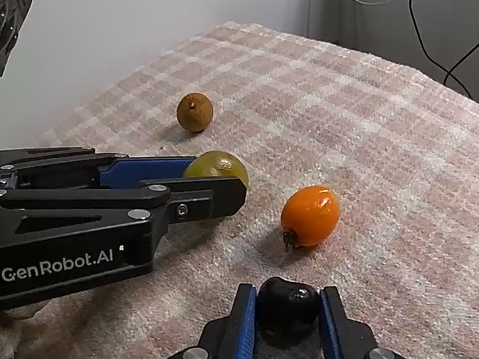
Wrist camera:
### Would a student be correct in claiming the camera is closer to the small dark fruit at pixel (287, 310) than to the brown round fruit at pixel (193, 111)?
Yes

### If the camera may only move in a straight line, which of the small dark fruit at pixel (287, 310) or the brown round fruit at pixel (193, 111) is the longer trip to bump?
The brown round fruit

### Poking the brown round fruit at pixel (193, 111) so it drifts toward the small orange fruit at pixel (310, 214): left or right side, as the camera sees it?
Left

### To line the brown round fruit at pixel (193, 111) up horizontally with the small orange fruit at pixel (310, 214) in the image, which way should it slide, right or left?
Right

